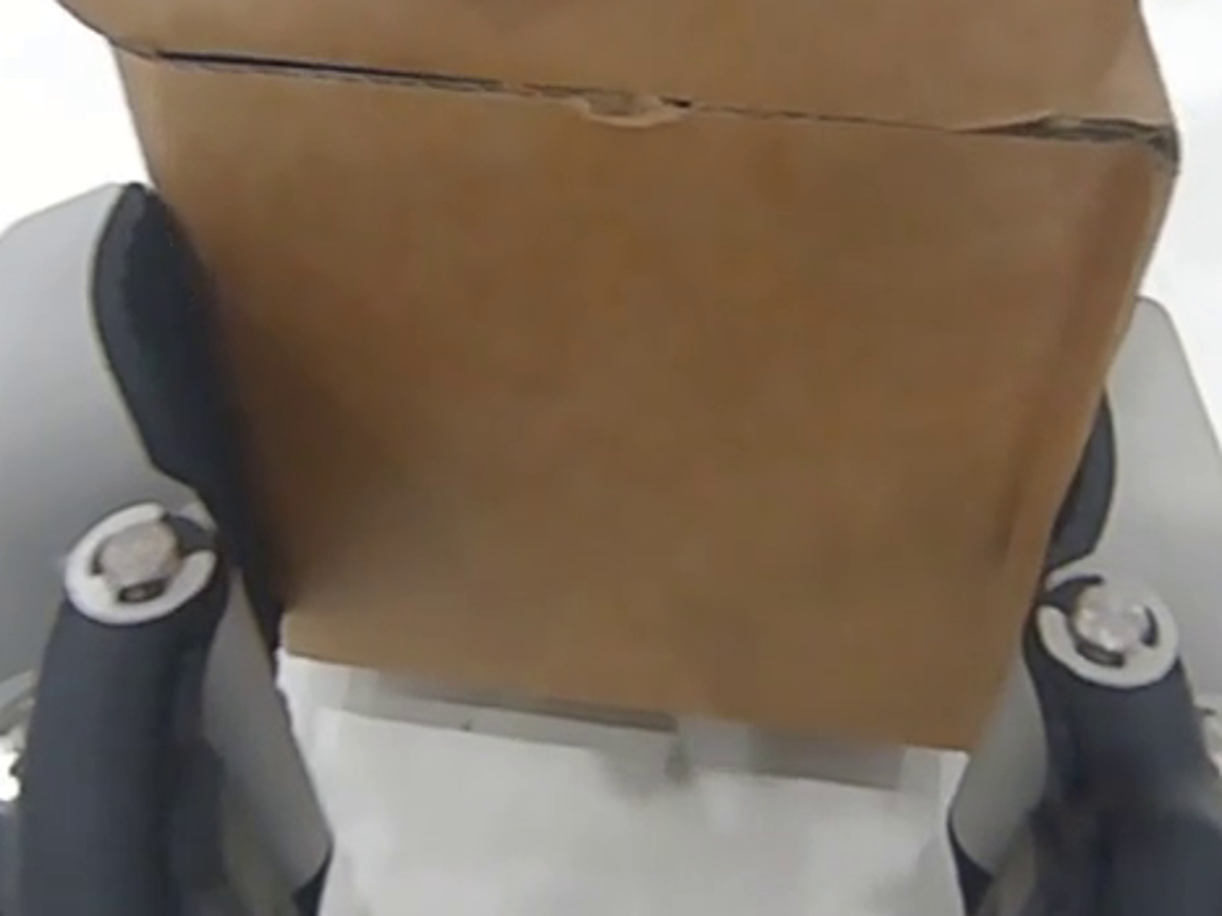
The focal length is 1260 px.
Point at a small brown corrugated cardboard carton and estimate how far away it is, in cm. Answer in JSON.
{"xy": [679, 283], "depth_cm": 9.9}
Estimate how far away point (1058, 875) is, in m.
0.078
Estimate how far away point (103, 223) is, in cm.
10.0
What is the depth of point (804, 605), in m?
0.118
